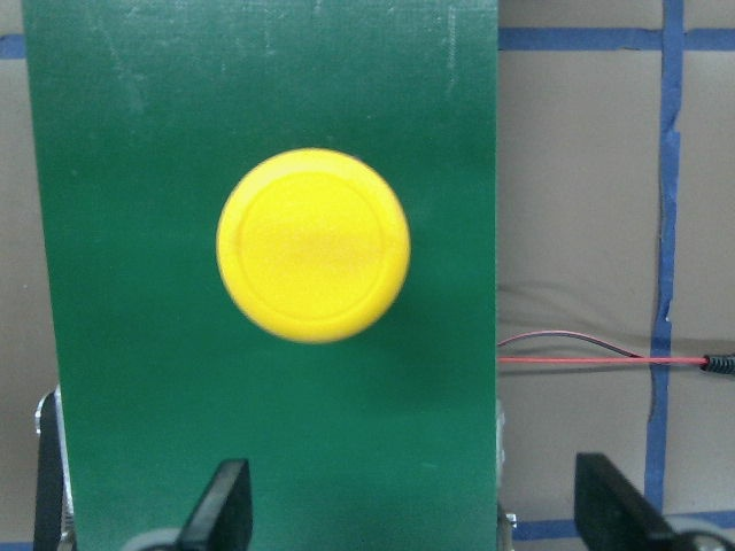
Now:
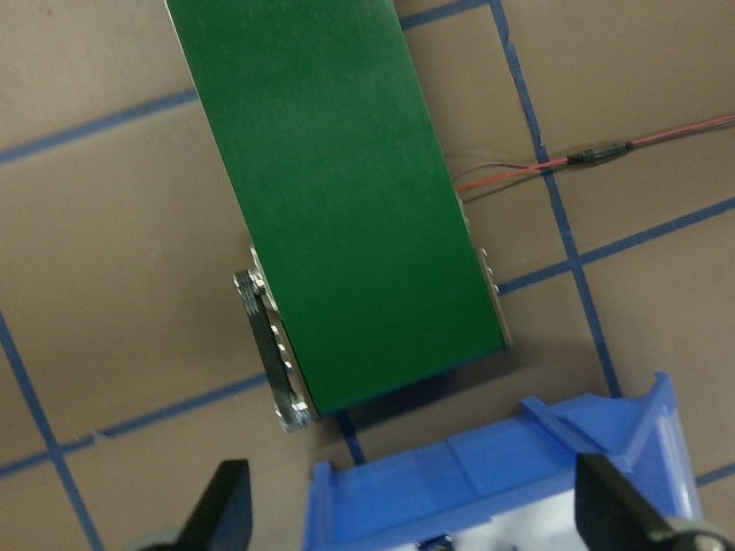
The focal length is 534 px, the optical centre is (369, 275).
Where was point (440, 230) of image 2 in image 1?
[447, 470]
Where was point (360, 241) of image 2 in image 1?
[282, 444]
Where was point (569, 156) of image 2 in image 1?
[709, 356]
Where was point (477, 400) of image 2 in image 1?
out of view
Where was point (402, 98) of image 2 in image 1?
[456, 192]
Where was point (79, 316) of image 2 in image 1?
out of view
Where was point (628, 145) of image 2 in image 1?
out of view
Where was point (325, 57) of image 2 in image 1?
[324, 60]
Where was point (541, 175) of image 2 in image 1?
[649, 368]
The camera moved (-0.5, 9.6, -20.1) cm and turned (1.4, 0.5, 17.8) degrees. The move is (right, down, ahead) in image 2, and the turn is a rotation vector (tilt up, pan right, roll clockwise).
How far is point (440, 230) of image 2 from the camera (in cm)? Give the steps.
In image 1: (447, 470)
Lens distortion: small
Without the rotation = (447, 470) rotated by (-1.4, -0.5, -17.8) degrees = (501, 452)
Shift in y = 452 - 230 = 222 px
Pixels from centre = 452 - 275 = 177 px
Depth = (focal length * move down - pixels from centre * move ahead) / shift = (534 * 9.6 - 177 * (-20.1)) / 222 = (5126.4 - (-3557.7)) / 222 = 8684.1 / 222 = 39.1 cm
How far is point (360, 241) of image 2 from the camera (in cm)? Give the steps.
In image 1: (282, 444)
Lens distortion: small
Without the rotation = (282, 444) rotated by (-1.4, -0.5, -17.8) degrees = (335, 478)
Shift in y = 478 - 241 = 237 px
Pixels from centre = 478 - 275 = 203 px
Depth = (focal length * move down - pixels from centre * move ahead) / shift = (534 * 9.6 - 203 * (-20.1)) / 237 = (5126.4 - (-4080.3)) / 237 = 9206.7 / 237 = 38.8 cm
